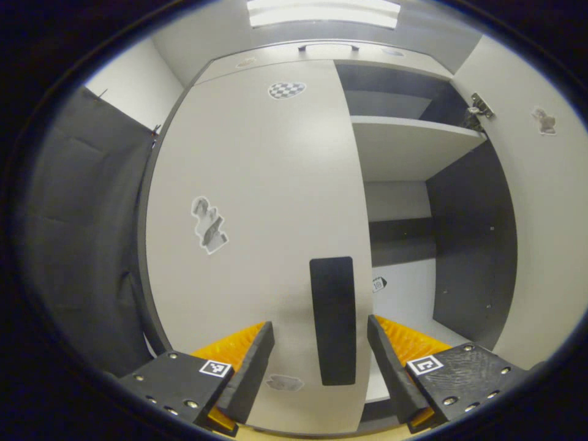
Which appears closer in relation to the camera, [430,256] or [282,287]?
[282,287]

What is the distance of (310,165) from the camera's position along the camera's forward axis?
0.621ft

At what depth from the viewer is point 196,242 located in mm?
193

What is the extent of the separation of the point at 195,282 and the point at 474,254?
17.62 inches

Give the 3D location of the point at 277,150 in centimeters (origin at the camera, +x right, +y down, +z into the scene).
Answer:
(-2.0, -8.5, 19.8)

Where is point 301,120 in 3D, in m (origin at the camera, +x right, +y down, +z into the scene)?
(0.006, -0.132, 0.202)

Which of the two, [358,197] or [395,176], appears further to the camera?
[395,176]

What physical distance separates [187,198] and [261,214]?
0.098 metres

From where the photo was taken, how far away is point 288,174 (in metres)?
0.191

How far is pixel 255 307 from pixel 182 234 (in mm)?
121

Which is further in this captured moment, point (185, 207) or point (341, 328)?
point (185, 207)

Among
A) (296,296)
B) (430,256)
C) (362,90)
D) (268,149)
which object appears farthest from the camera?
(430,256)

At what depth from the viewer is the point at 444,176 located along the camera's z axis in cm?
33.1

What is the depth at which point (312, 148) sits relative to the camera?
0.193 metres

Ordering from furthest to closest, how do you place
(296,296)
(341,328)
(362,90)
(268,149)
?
1. (362,90)
2. (268,149)
3. (296,296)
4. (341,328)

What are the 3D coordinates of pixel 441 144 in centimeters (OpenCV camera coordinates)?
(23.9, -14.8, 23.2)

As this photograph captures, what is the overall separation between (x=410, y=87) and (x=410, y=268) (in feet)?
1.673

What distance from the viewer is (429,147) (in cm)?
25.3

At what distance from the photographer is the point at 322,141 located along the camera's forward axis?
19.3cm

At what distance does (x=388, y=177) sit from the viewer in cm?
43.1

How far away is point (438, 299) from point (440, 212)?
25.3 cm

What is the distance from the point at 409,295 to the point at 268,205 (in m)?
0.451

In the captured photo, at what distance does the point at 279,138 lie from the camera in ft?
0.658
